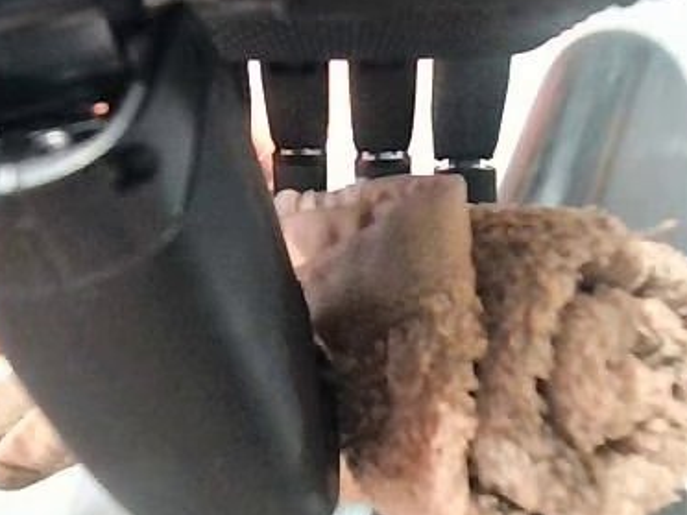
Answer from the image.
**In terms of distance from the camera, does pixel <93, 26> exceed pixel <388, 189>? Yes or no?**
no

**Depth of pixel <671, 117> from the viewer in cm? Digits only.**
20.3

**i need the depth for pixel <255, 379>
[cm] Digits only.**
7.5

**Looking at this photo, what's the depth of pixel <362, 102> in cm? Digits only.**
12.7

